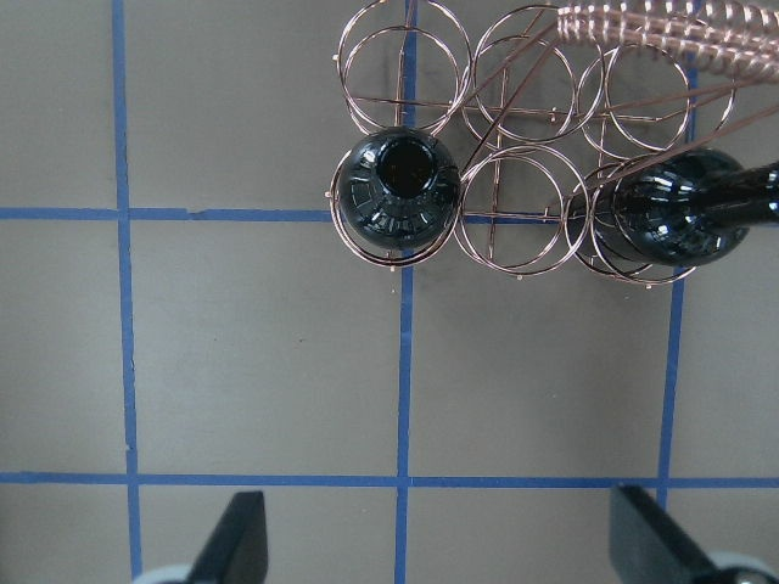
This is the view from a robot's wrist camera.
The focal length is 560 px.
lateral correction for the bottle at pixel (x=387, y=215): left
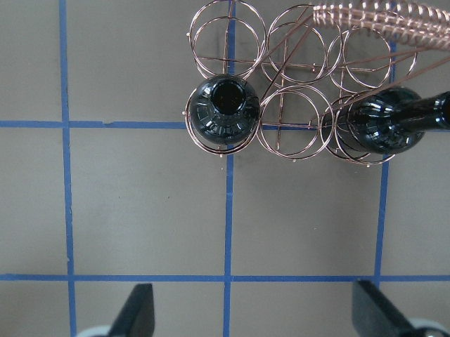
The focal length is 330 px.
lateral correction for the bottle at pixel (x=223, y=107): left
